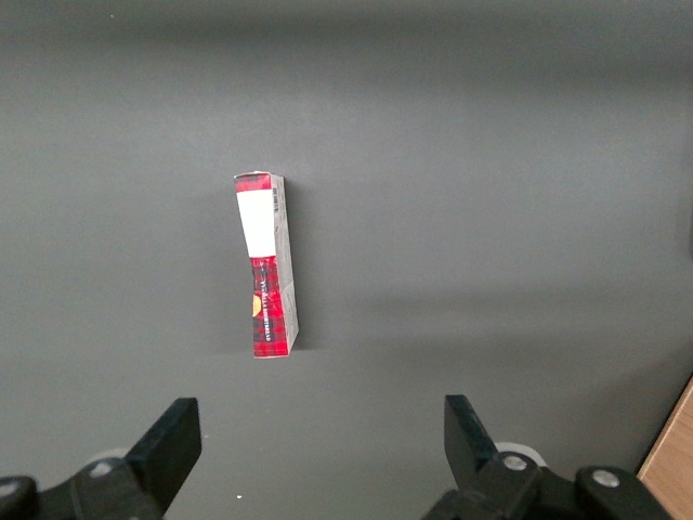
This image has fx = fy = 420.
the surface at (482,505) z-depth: 82 millimeters.
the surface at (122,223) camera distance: 522 millimeters.
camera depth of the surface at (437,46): 482 millimeters.
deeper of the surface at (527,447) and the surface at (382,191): The surface at (527,447).
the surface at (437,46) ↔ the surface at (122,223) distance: 436 millimeters.
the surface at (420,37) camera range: 481 millimeters.
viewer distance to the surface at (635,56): 486 millimeters.
